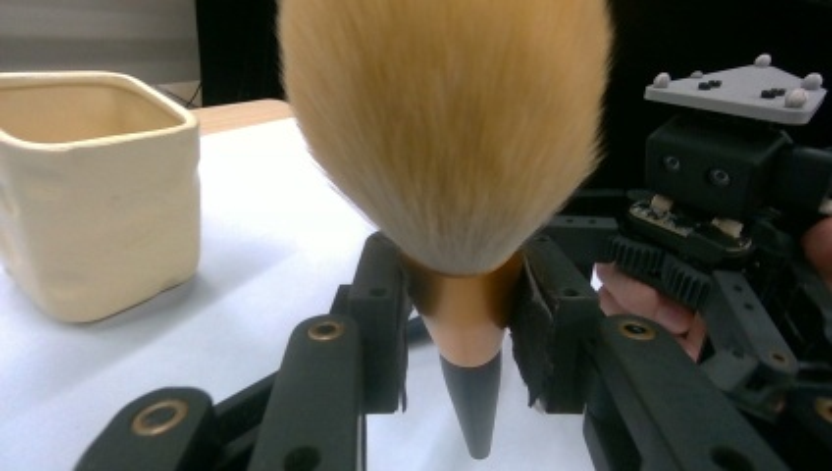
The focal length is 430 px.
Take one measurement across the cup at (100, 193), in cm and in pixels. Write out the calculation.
Physical size ≈ 13.6 cm
Opposite edges: (100, 73), (100, 318)
Apparent size = 318 - 73 = 245 px
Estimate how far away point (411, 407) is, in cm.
24.5
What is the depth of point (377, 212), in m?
0.070
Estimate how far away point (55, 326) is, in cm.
22.4
